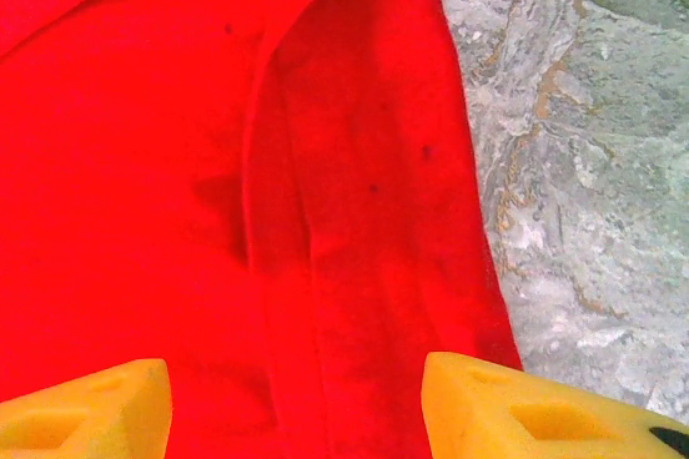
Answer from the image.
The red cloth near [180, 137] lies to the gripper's left.
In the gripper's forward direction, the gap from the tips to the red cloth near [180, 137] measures 0.069 m.
